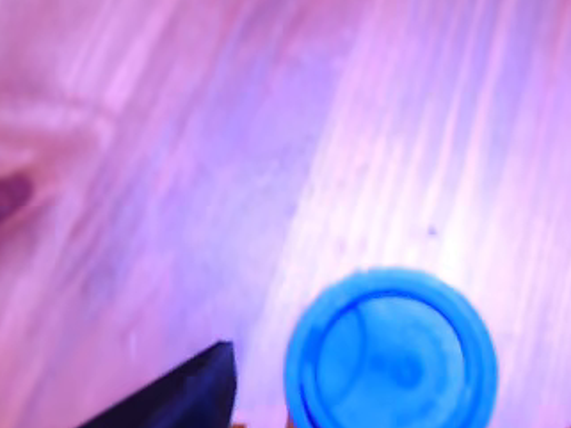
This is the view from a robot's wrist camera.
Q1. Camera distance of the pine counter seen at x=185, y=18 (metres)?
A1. Depth: 0.202 m.

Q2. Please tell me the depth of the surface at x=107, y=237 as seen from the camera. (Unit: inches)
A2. It's roughly 7.4 in from the lens.

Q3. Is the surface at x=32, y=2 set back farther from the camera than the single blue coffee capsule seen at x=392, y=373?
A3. yep

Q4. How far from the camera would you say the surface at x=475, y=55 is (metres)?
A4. Approximately 0.195 m.

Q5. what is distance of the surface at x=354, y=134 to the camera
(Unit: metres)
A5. The depth is 0.191 m.

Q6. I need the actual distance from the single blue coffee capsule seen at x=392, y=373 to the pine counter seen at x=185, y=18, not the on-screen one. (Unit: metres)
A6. About 0.109 m, straight-line.

